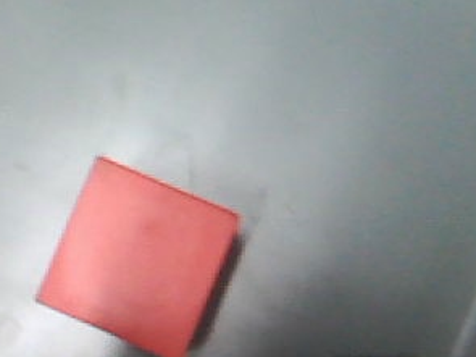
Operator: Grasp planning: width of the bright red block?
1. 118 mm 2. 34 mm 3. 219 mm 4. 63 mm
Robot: 2
